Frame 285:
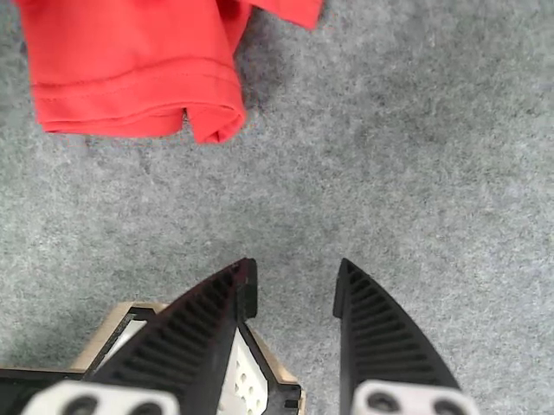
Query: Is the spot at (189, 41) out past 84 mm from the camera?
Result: yes
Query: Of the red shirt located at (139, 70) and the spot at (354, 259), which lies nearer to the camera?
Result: the red shirt located at (139, 70)
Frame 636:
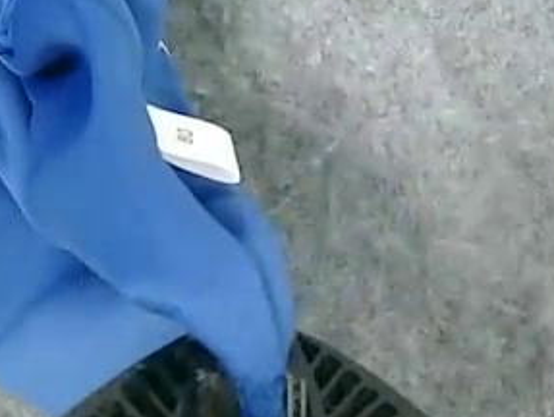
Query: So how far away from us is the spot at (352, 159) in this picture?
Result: 292 mm
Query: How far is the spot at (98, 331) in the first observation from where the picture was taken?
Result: 242 mm
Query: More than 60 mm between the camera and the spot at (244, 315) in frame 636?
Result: yes
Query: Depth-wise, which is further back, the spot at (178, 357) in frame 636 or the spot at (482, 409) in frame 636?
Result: the spot at (482, 409) in frame 636
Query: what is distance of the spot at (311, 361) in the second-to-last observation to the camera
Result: 256 mm
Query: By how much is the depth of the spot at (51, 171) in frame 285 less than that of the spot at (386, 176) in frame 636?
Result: 84 mm
